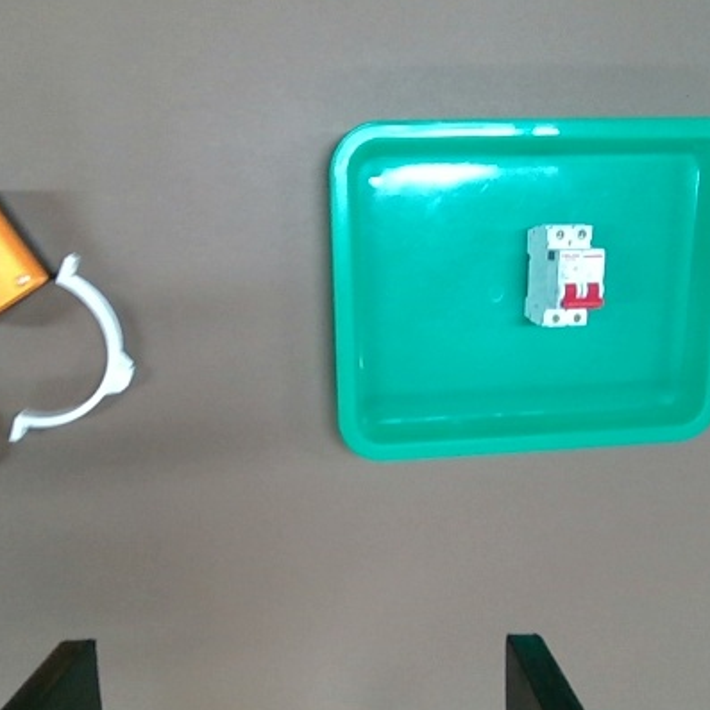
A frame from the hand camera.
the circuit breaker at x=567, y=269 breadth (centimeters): 5.9
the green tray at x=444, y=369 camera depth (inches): 23.1
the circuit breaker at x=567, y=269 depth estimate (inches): 20.2
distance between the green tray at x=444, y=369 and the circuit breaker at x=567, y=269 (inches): 5.2
